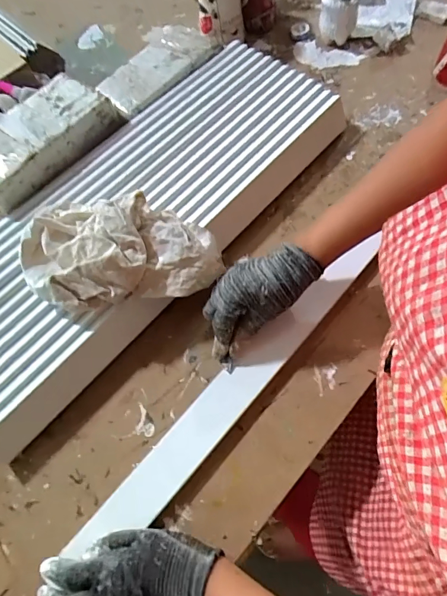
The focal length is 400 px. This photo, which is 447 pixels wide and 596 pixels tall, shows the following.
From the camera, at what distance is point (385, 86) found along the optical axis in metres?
0.652

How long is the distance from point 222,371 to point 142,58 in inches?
20.61

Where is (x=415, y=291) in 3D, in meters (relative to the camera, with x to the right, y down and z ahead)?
(0.100, -0.003, 0.205)

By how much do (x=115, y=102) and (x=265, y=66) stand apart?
24.5cm

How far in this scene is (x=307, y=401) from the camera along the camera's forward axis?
17.94 inches

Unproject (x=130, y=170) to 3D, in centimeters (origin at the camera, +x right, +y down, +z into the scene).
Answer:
(-13.4, -18.2, 56.8)

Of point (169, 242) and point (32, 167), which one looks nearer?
point (169, 242)

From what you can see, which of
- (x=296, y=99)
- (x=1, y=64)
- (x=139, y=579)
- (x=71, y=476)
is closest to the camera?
(x=139, y=579)

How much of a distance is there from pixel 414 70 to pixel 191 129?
0.392m

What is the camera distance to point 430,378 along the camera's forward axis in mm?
194

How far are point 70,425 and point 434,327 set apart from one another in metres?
0.425

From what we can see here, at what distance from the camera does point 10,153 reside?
530mm

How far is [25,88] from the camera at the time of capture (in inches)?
25.54

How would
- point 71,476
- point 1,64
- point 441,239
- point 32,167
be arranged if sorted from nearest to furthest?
point 441,239 < point 71,476 < point 32,167 < point 1,64

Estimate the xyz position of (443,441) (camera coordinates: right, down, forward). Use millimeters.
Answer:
(103, 67, 186)

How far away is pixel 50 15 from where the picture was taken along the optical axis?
100.7 centimetres

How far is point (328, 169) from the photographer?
598 mm

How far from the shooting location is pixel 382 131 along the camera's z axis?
618 mm

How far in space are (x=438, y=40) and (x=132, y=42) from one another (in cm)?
56.7

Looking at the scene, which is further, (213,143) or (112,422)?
(213,143)

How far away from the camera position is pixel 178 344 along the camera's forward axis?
500 mm

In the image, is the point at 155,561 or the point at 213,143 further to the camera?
the point at 213,143

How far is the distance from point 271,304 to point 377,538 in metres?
0.282
